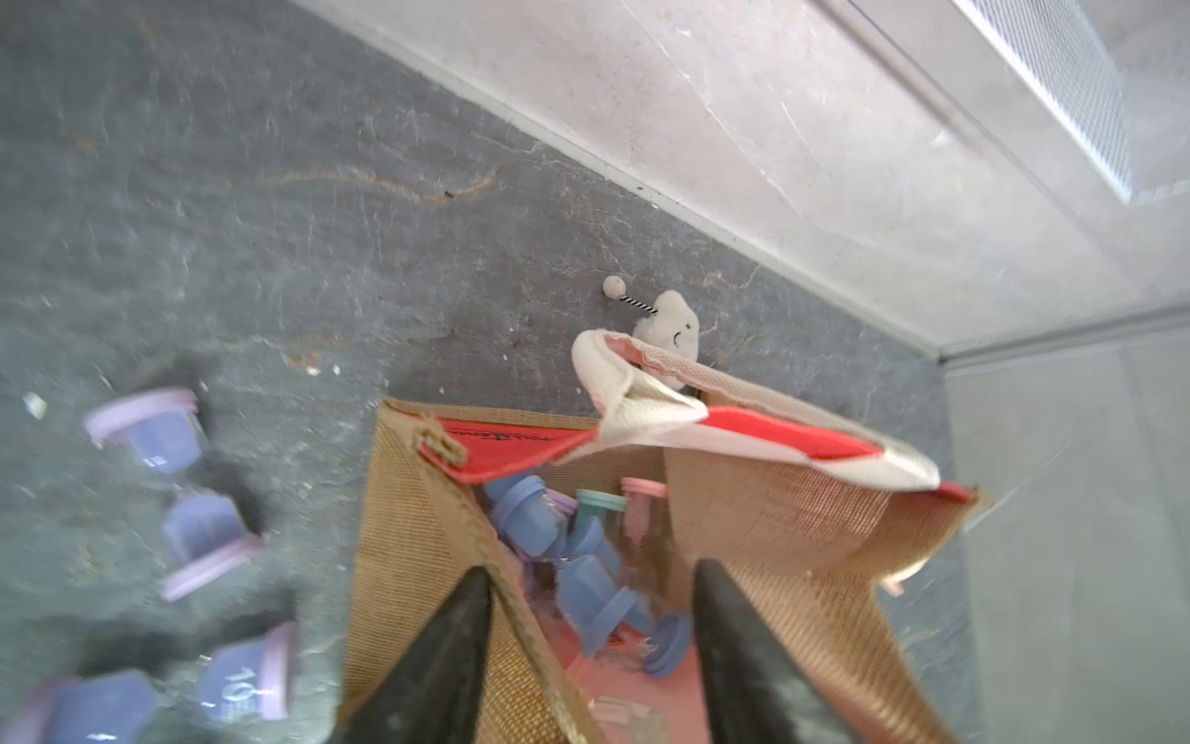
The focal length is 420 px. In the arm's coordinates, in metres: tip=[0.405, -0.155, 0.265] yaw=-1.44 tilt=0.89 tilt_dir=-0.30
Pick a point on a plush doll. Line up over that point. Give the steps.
Plush doll: at (667, 329)
Going straight down, the gripper lands at: (438, 531)
Gap right in the picture ≈ 0.182 m
Gap up in the picture ≈ 0.165 m
Picture right, in the arm's axes = (cos(yaw), sin(yaw)) = (cos(-1.44), sin(-1.44)) = (0.130, -0.991)
Picture up, in the arm's axes = (-sin(yaw), cos(yaw)) = (0.991, 0.130)
Move = gap right × picture right + gap up × picture up = 0.182 × (0.130, -0.991) + 0.165 × (0.991, 0.130) = (0.187, -0.159) m
Target = tip + move = (0.405, -0.155) + (0.187, -0.159) = (0.592, -0.314) m
Length of the move = √(0.187² + (-0.159)²) = 0.245 m
Lined up to begin with (within 0.02 m)? 0.245 ≥ 0.02, so no
